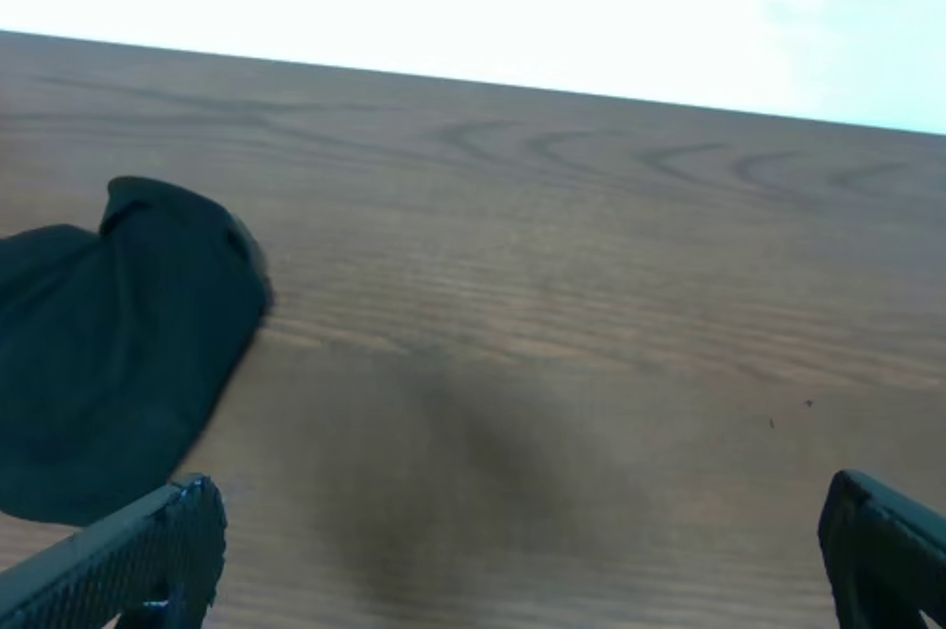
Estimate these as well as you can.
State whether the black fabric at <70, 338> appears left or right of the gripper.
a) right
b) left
b
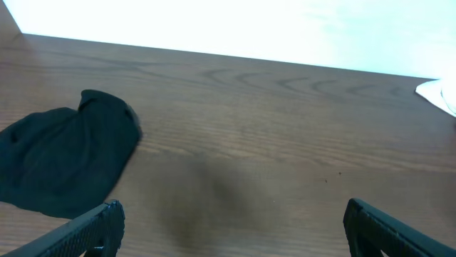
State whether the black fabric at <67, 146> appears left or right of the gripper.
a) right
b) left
b
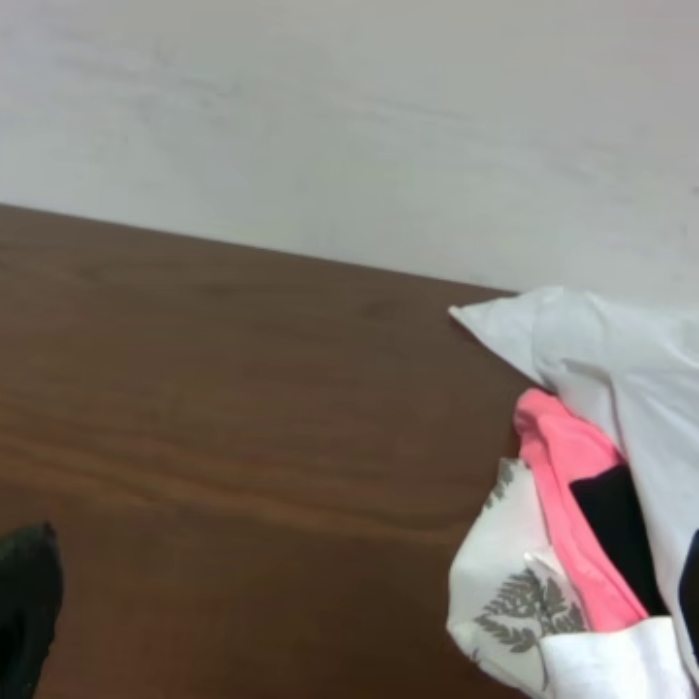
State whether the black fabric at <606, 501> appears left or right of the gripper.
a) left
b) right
b
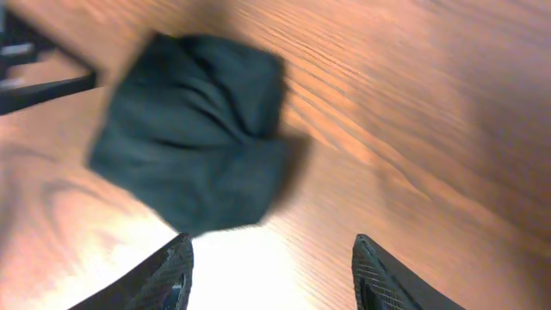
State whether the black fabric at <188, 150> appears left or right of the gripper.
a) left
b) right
a
